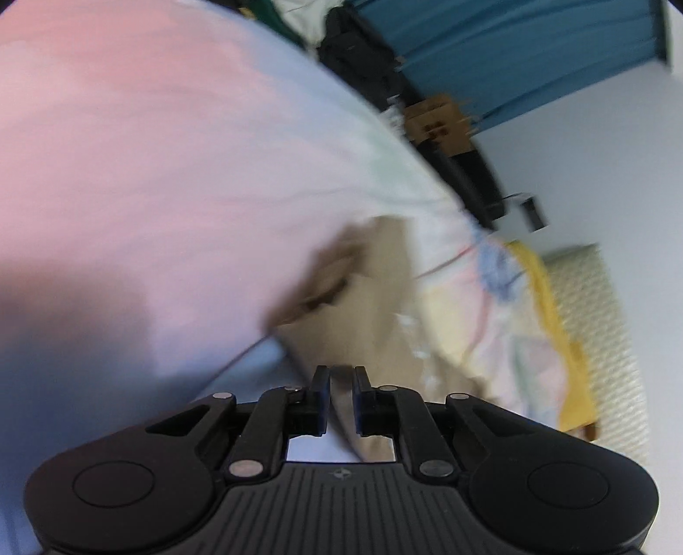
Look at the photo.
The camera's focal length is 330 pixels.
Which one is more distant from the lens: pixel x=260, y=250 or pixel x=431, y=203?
pixel x=431, y=203
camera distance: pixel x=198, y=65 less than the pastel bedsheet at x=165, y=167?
no
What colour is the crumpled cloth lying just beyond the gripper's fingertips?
The crumpled cloth is tan.
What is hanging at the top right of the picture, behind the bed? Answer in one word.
Curtain
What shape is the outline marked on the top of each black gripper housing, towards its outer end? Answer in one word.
Oval
